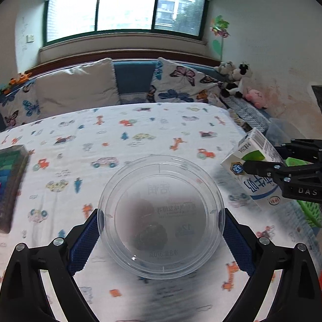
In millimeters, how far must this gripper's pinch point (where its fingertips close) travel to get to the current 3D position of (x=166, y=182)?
24

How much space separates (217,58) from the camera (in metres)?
1.354

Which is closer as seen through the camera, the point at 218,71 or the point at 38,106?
the point at 38,106

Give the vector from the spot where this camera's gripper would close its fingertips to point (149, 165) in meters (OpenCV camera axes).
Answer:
(-0.009, -0.038, 0.003)

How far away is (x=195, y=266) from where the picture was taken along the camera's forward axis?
9.1 centimetres

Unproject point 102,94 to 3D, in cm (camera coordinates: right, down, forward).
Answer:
(-38.9, -44.9, 90.5)

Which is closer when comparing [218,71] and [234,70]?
[234,70]

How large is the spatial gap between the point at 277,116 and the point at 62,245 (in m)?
1.369

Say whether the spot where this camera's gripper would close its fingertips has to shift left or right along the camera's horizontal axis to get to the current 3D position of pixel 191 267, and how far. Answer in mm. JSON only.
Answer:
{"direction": "right", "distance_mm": 24}

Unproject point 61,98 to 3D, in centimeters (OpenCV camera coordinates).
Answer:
(-65.4, -42.0, 79.3)

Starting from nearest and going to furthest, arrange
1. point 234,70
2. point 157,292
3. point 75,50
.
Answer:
point 157,292, point 234,70, point 75,50

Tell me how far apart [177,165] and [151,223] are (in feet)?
0.174

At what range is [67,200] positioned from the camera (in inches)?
8.61

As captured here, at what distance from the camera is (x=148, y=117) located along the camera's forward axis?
0.424m

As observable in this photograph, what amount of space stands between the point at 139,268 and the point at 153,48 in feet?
6.289

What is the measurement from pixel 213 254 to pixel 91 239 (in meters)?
0.176

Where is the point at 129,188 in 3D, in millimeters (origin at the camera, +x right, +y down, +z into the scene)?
(-26, 23, 124)

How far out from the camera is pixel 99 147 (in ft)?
1.035

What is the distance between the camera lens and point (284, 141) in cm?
66.6

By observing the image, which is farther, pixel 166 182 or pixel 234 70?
pixel 234 70

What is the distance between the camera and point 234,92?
43.14 inches

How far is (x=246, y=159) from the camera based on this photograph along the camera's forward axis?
0.165 metres

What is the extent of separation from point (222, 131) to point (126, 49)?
1.309 m

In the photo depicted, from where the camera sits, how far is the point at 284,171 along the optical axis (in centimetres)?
11.4

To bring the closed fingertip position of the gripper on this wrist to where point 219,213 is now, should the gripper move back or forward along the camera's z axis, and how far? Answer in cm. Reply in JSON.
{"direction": "back", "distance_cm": 2.1}

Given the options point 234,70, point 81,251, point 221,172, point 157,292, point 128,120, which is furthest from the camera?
point 234,70

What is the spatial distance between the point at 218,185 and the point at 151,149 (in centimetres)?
15.6
